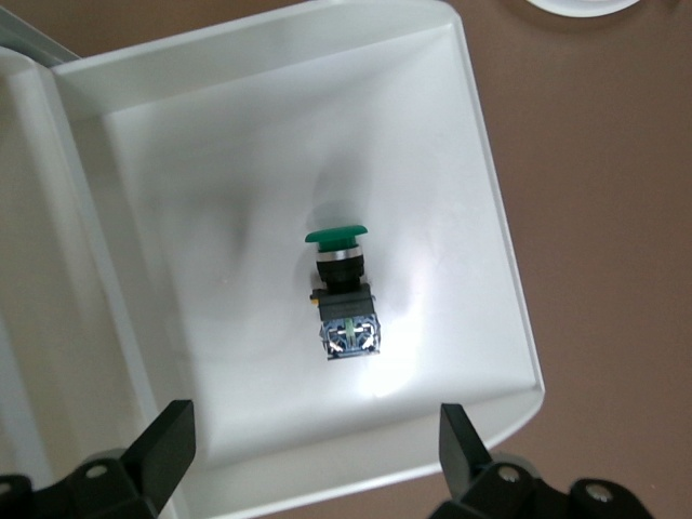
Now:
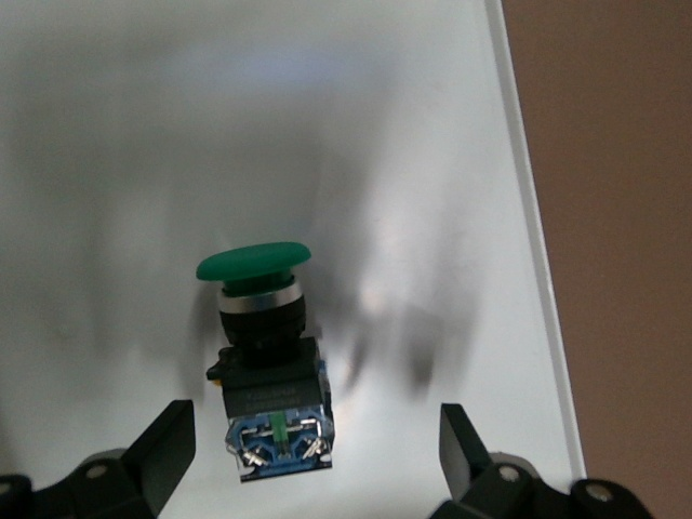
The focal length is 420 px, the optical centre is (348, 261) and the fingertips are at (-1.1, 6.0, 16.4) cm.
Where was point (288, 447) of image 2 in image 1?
[354, 340]
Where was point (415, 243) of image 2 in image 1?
[430, 227]
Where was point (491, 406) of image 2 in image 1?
[478, 329]
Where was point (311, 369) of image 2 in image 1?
[368, 294]
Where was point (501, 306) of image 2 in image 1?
[483, 266]
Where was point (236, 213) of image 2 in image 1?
[321, 209]
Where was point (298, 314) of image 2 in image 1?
[360, 263]
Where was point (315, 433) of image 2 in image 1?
[369, 332]
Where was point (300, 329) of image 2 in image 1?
[361, 272]
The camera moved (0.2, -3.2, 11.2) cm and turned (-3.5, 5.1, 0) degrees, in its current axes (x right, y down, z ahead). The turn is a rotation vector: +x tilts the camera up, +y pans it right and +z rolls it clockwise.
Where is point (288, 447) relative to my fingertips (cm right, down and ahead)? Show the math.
Same point in image 1: (354, 340)
Lens distortion: small
Without the rotation = (354, 340) rotated by (3.5, -5.1, 0) degrees = (317, 314)
Parallax in y = 314 - 447 = -133 px
Pixels from centre = 314 - 261 = 53 px
Depth = (focal length * move down - pixels from centre * move ahead) / parallax = (420 * (-3.2) - 53 * 11.2) / (-133) = (-1344 - 593.6) / (-133) = -1937.6 / (-133) = 14.6 cm
Right of the camera = (x - centre x) * depth / focal length = (288 - 348) * 14.6 / 420 = -2.1 cm
Down from the camera = (y - centre y) * depth / focal length = (447 - 261) * 14.6 / 420 = 6.5 cm
Offset = (right, down, depth) - fingertips = (-2.1, 6.5, 14.6) - (-1.1, 6.0, 16.4) = (-1.0, 0.5, -1.8) cm
Is that point where the fingertips would close? yes
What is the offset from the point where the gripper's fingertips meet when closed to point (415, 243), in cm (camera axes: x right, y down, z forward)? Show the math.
Same point in image 1: (430, 227)
Lens distortion: small
Without the rotation = (430, 227) rotated by (3.5, -5.1, 0) degrees = (392, 202)
Parallax in y = 202 - 243 = -41 px
Pixels from centre = 202 - 261 = -59 px
Depth = (focal length * move down - pixels from centre * move ahead) / parallax = (420 * (-3.2) - (-59) * 11.2) / (-41) = (-1344 - (-660.8)) / (-41) = -683.2 / (-41) = 16.7 cm
Right of the camera = (x - centre x) * depth / focal length = (415 - 348) * 16.7 / 420 = 2.7 cm
Down from the camera = (y - centre y) * depth / focal length = (243 - 261) * 16.7 / 420 = -0.7 cm
Offset = (right, down, depth) - fingertips = (2.7, -0.7, 16.7) - (-1.1, 6.0, 16.4) = (3.8, -6.7, 0.3) cm
Is that point where the fingertips would close? no
